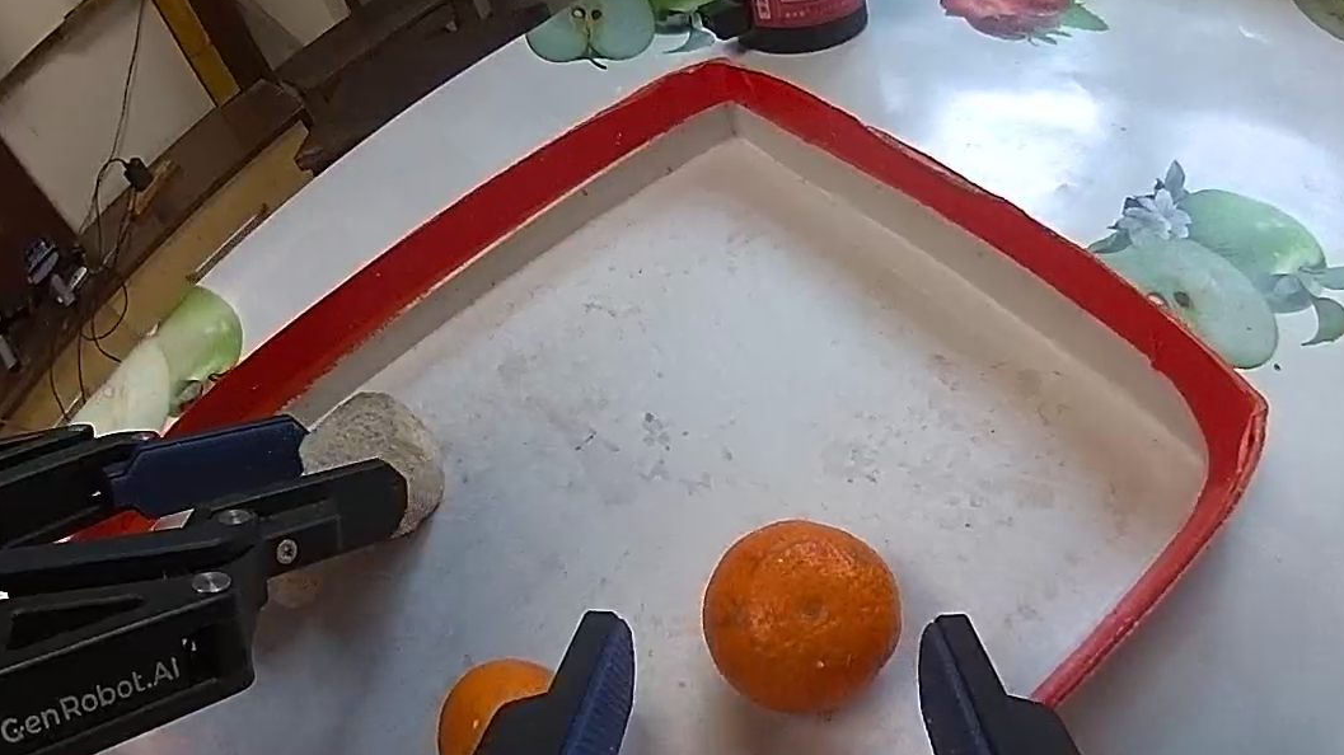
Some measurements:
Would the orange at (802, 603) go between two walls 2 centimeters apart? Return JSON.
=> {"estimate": false}
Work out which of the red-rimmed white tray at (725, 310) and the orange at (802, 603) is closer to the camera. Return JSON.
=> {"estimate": "orange"}
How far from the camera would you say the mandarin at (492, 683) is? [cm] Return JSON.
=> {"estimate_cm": 13.4}
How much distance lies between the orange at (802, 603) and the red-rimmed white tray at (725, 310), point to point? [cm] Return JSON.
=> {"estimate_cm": 10.3}
